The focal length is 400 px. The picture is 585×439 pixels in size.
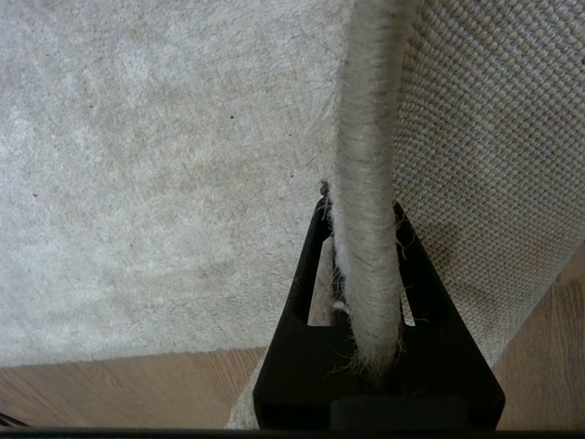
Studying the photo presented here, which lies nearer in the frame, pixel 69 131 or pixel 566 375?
pixel 69 131

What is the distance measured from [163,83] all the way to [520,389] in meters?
0.45

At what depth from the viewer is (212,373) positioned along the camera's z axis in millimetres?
439

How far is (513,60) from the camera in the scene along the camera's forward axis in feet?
0.51

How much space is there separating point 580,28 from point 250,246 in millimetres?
241

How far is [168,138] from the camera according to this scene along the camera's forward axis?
269 mm

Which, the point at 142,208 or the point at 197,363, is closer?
the point at 142,208

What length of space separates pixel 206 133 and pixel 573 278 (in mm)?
320

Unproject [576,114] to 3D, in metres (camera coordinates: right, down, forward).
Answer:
(0.127, -0.047, 0.167)

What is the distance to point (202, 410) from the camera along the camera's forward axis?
0.50 m

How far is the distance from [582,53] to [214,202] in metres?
0.23

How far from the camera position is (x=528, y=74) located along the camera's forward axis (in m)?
0.16

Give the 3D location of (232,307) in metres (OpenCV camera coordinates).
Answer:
(-0.052, 0.079, 0.363)

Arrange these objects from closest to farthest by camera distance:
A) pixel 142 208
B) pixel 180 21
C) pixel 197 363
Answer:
pixel 180 21
pixel 142 208
pixel 197 363

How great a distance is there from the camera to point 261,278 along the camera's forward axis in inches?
13.16

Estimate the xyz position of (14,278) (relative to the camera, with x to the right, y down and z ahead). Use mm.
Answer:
(-257, 55, 390)

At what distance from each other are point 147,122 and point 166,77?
3.5cm

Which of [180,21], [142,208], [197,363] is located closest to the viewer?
[180,21]

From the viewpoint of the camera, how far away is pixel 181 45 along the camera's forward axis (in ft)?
0.76

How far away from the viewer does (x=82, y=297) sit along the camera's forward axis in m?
0.39

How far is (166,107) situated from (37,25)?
0.08m

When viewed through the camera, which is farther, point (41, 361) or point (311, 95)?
point (41, 361)

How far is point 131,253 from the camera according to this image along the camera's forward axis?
0.34 m
